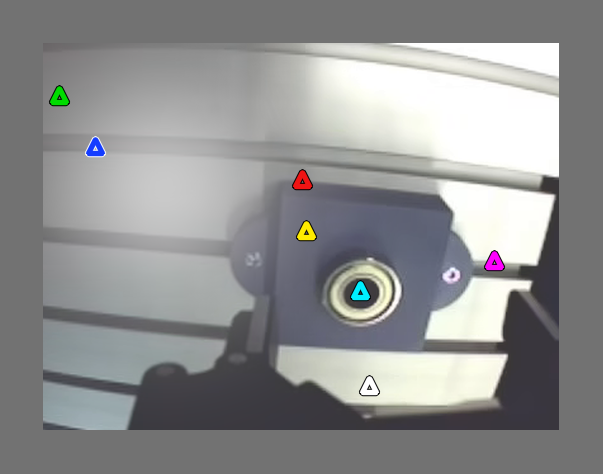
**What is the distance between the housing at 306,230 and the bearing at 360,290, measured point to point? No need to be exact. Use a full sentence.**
The bearing at 360,290 lies at a distance from the housing at 306,230 of about 4 centimeters.

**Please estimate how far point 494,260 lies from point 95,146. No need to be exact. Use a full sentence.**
The straight-line distance between point 494,260 and point 95,146 is 21 centimeters.

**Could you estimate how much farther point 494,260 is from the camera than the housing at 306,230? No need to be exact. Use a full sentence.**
Along the viewing axis, point 494,260 lies beyond the housing at 306,230 by 3 centimeters.

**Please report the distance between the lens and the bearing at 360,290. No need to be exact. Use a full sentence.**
Measured from the camera, the bearing at 360,290 is 21 centimeters away.

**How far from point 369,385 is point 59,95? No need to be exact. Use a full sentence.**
Measured in 3D, the distance from point 59,95 to point 369,385 is 23 centimeters.

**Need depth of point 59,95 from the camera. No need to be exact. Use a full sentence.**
The distance from the camera to point 59,95 is 20 centimeters.

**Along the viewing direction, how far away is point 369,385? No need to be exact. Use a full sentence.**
Point 369,385 sits 27 centimeters from the camera.

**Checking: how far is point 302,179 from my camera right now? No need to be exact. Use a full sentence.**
The z-distance from the camera to point 302,179 is 22 centimeters.

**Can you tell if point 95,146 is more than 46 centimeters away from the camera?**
no

